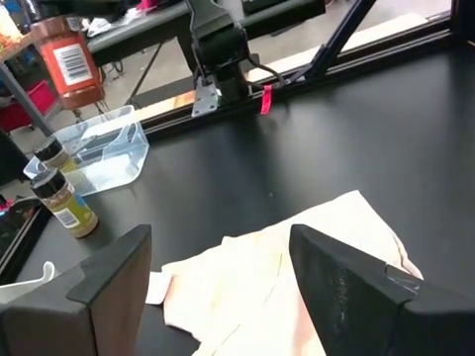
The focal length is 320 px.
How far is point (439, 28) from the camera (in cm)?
50.4
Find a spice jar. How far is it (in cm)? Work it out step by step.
Pixel: (49, 186)
Edge pixels: (39, 173), (90, 232)
Size in the image = sqrt((90 - 39)**2 + (232 - 173)**2) = 78 px
Real size ~ 11.1 cm
Depth = focal length * real size / size in the image = 320 * 11.1 / 78 = 45.5 cm
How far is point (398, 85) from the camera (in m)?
0.457
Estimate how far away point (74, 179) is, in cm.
54.4
